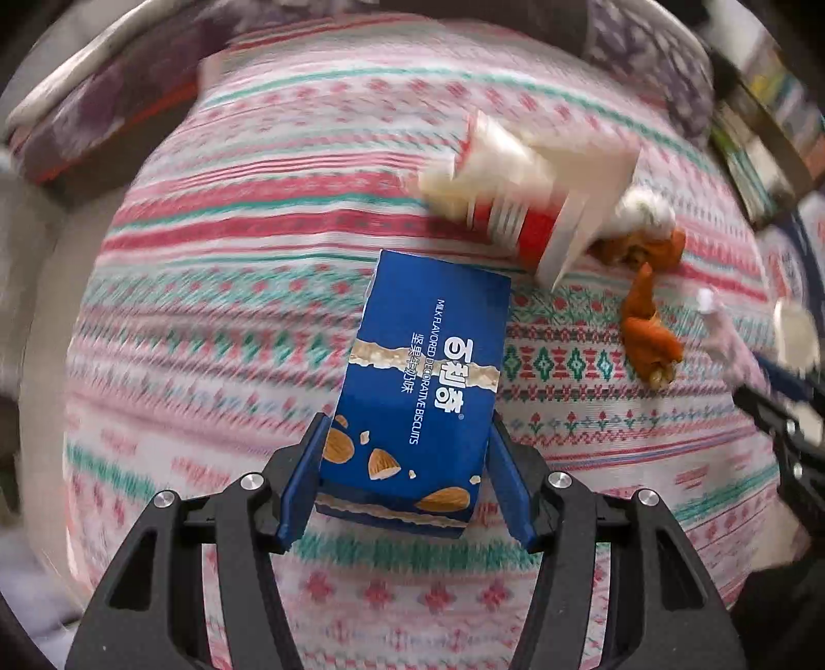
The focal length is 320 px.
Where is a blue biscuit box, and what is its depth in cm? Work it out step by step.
Location: (405, 447)
Edge pixels: (344, 380), (492, 410)
Apparent size = sqrt((492 - 344)^2 + (410 - 380)^2) = 151 px
True size: about 4.8 cm
Depth = focal length * true size / apparent size = 320 * 4.8 / 151 = 10.2 cm
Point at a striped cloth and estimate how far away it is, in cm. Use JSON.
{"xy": [216, 327], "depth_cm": 14.1}
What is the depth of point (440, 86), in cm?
17.6
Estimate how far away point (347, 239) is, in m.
0.152
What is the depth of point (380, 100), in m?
0.174
